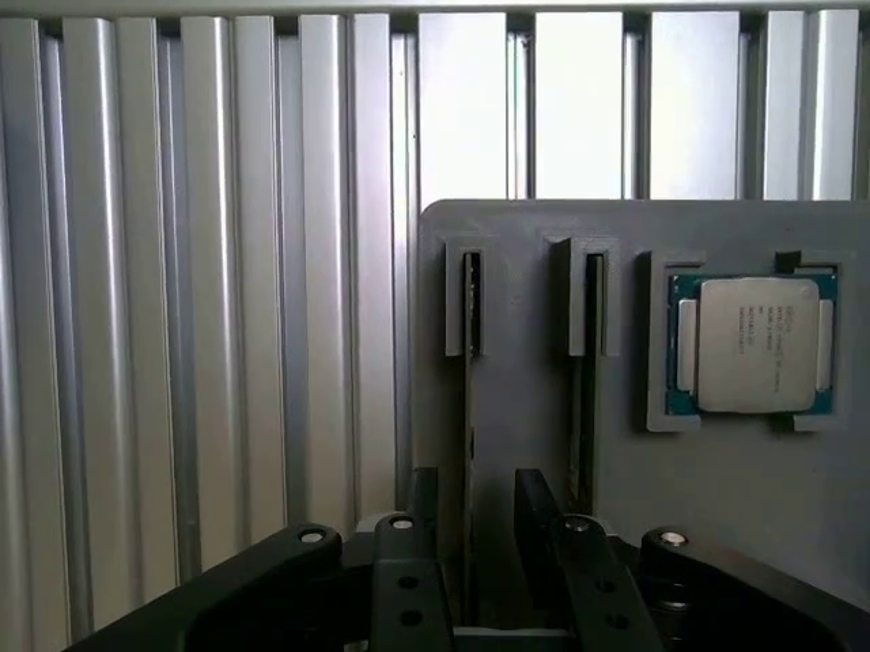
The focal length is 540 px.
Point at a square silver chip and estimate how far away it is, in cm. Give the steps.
Pixel: (759, 322)
Edges: (758, 277), (758, 412)
Apparent span = 412 - 277 = 135 px
Physical span ≈ 4.2 cm
Depth = focal length × physical span / apparent span = 540 × 4.2 / 135 = 16.8 cm
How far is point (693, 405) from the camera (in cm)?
16.9
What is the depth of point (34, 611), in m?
0.19
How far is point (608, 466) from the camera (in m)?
0.18
